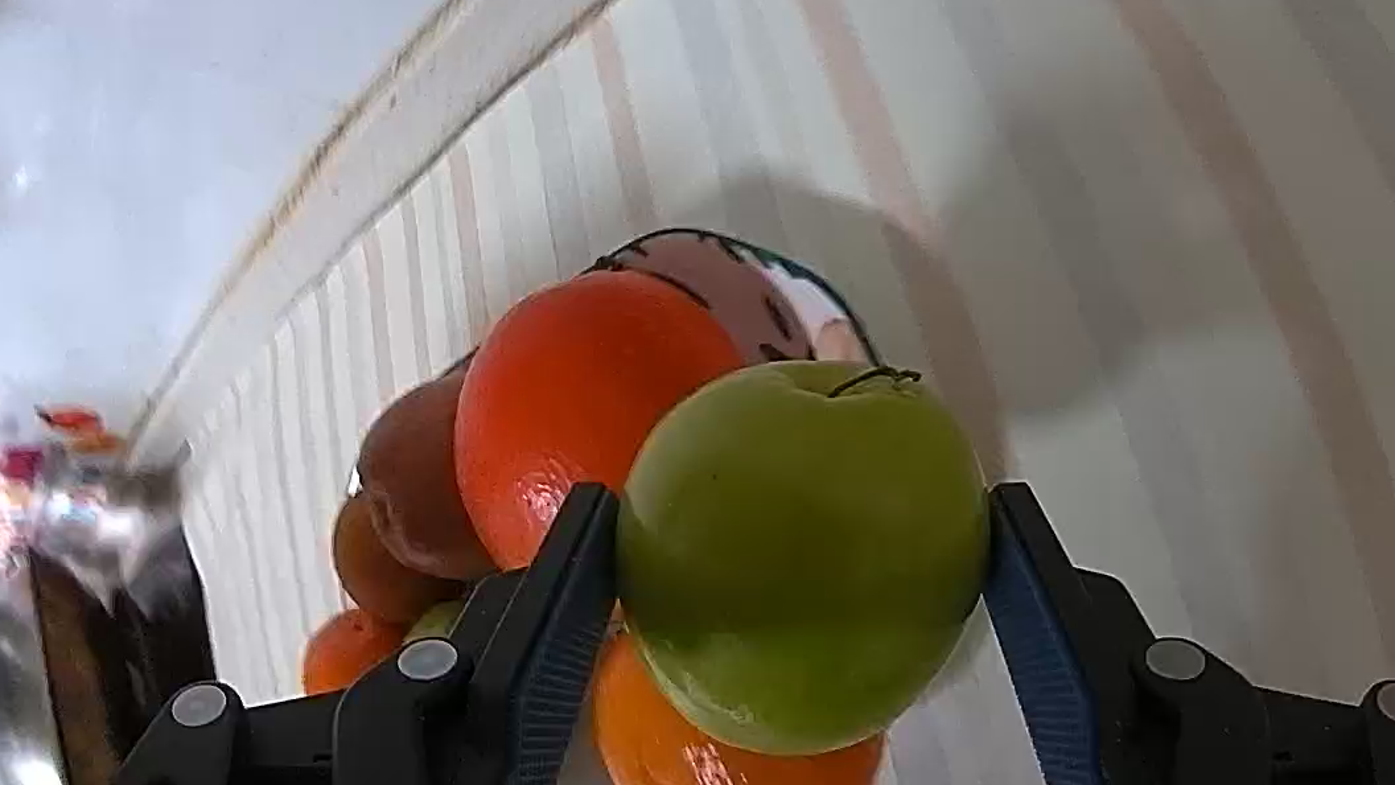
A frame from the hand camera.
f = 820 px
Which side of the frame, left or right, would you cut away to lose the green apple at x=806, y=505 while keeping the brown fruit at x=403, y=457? Right.
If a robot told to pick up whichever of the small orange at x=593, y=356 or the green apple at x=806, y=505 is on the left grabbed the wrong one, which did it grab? The green apple.
